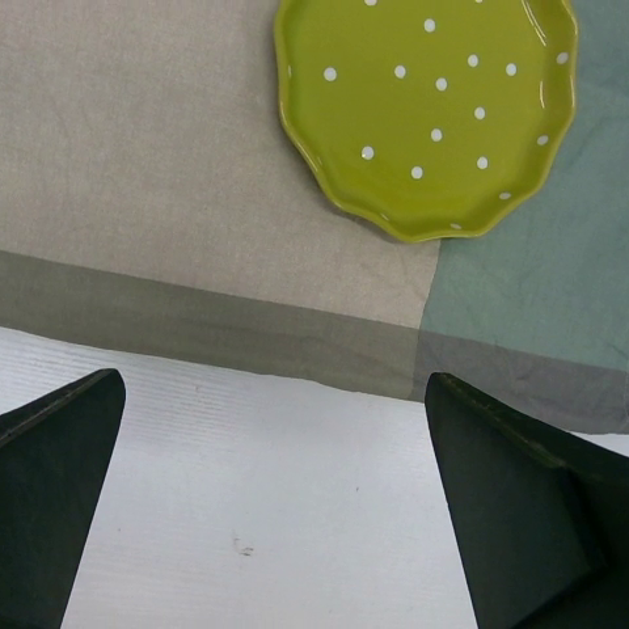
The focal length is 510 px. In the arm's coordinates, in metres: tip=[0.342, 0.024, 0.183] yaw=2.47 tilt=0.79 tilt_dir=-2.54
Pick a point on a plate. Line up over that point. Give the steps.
Plate: pixel (426, 112)
Spot straight below the gripper: (207, 317)
Gap right in the picture ≈ 0.133 m
Gap up in the picture ≈ 0.124 m
Picture right, in the arm's axes = (cos(yaw), sin(yaw)) = (cos(2.47), sin(2.47)) = (-0.783, 0.622)
Picture up, in the arm's axes = (-sin(yaw), cos(yaw)) = (-0.622, -0.783)
Move = gap right · picture right + gap up · picture up = 0.133 · (-0.783, 0.622) + 0.124 · (-0.622, -0.783) = (-0.181, -0.014) m
Target = tip + move = (0.342, 0.024) + (-0.181, -0.014) = (0.161, 0.010) m
Length of the move = √((-0.181)² + (-0.014)²) = 0.182 m
Lined up before moving (within 0.02 m)? 0.182 ≥ 0.02, so no
